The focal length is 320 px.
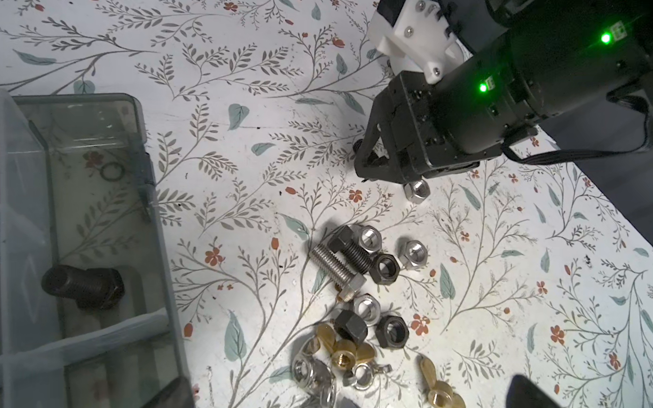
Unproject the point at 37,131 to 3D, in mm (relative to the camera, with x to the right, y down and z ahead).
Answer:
(-194, -45, 231)

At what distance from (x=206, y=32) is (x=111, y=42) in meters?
0.086

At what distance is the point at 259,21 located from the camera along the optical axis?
1.233 feet

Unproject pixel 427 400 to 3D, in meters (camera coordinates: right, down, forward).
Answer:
(0.082, 0.149, 0.247)

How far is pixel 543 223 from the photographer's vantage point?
1.228 ft

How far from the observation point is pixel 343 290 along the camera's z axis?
0.251 metres

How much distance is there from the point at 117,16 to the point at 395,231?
0.327m

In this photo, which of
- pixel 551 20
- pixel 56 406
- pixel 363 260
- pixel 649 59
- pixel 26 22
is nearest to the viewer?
pixel 649 59

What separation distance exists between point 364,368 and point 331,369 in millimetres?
26

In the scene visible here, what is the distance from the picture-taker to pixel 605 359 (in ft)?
1.029

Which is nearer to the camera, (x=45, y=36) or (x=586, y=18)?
(x=586, y=18)

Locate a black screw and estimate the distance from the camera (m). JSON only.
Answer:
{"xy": [83, 286], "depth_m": 0.189}

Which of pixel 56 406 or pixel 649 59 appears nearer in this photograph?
pixel 649 59

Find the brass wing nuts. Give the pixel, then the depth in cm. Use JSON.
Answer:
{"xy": [442, 388], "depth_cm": 23.9}

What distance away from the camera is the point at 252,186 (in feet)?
0.936

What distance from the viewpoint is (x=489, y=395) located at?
0.862 ft

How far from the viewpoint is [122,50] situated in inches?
12.08

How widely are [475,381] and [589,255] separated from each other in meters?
0.244

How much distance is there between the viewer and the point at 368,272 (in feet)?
0.924
